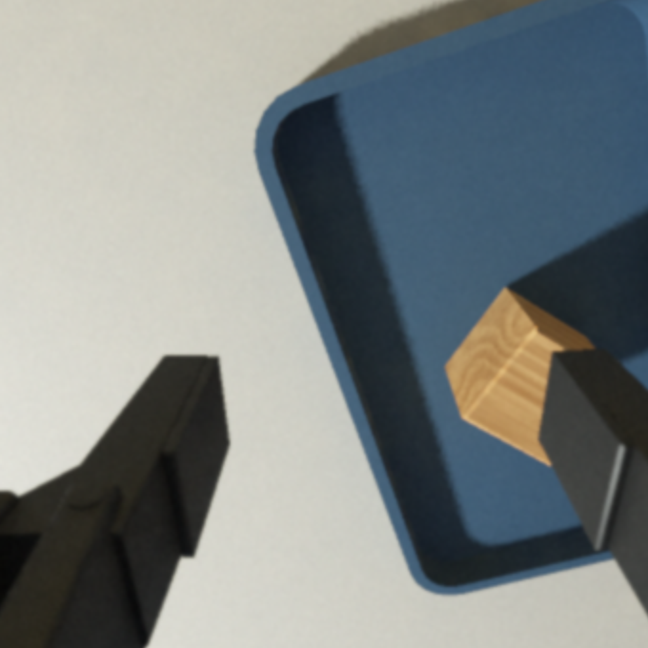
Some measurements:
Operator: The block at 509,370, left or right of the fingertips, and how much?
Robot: 6.0 cm right
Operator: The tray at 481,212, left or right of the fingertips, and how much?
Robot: 5.4 cm right
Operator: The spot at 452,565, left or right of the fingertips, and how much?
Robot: 5.5 cm right
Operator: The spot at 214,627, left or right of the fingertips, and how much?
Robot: 10.2 cm left
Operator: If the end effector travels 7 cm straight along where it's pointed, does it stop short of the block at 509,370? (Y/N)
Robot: Y
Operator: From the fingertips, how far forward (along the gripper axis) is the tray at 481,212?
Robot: 15.2 cm
